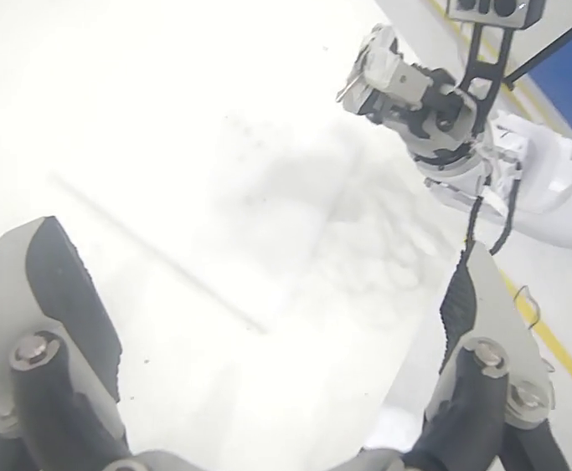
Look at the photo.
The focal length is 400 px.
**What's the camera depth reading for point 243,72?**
423 millimetres

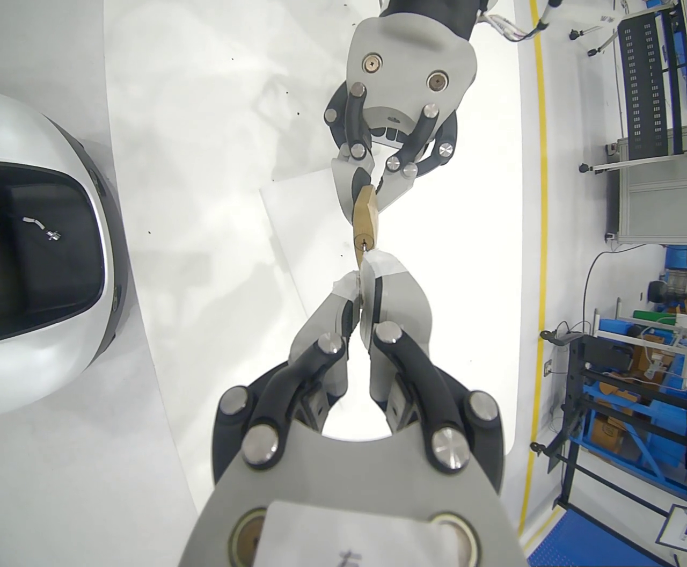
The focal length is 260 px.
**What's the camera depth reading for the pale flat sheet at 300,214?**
294 millimetres

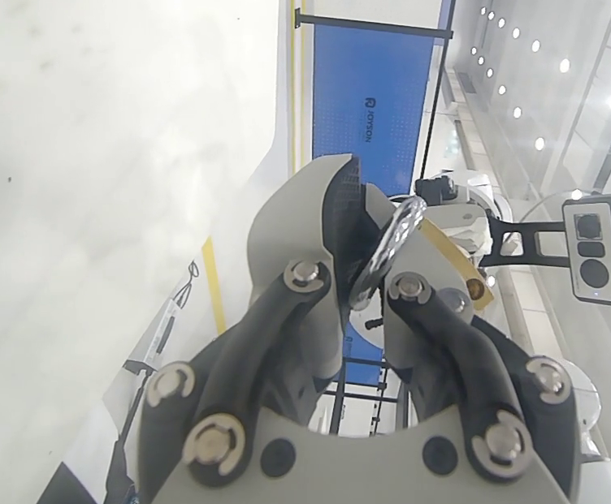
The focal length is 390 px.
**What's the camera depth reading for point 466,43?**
6898 millimetres

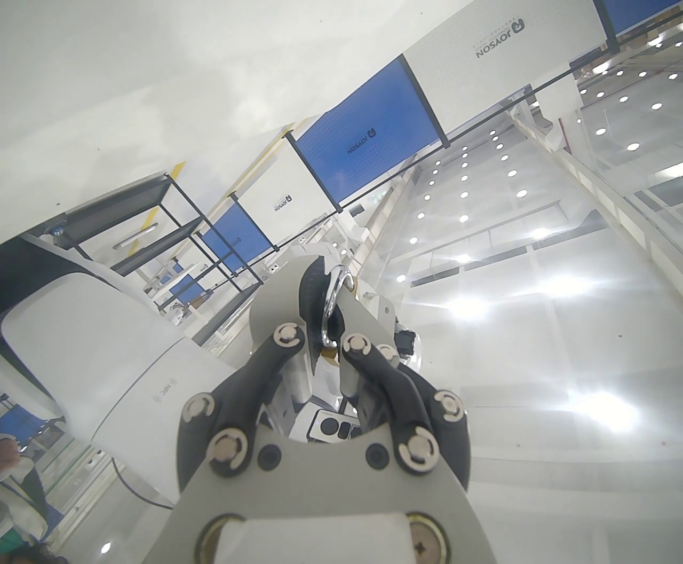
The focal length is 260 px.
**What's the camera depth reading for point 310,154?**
3349 millimetres

